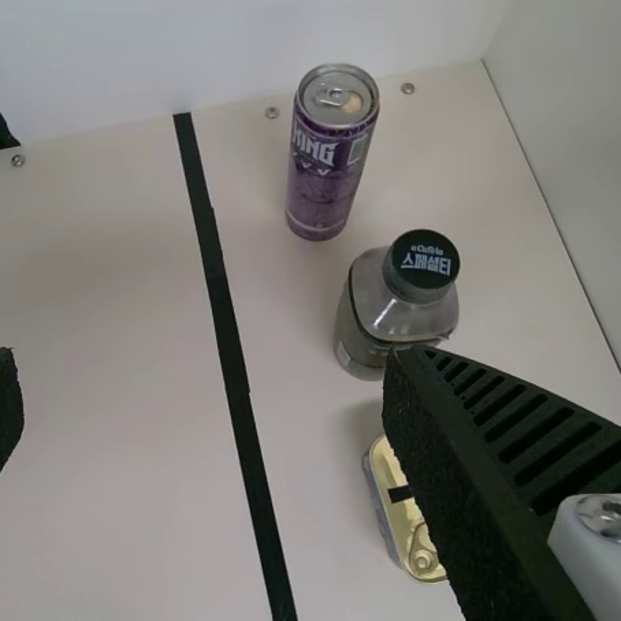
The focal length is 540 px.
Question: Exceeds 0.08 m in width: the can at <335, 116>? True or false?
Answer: False.

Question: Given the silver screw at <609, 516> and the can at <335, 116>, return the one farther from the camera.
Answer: The can.

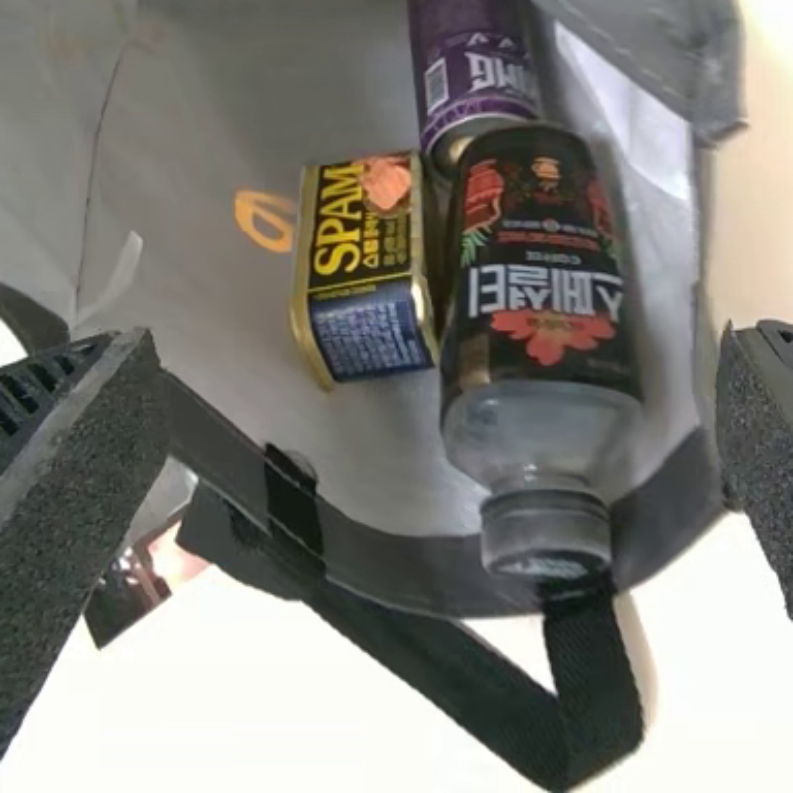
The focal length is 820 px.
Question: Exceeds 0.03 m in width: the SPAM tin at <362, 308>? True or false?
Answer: True.

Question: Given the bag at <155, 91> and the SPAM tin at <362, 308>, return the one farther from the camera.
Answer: The bag.

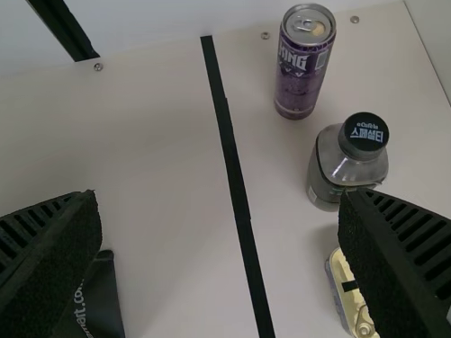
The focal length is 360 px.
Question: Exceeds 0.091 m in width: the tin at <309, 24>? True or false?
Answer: False.

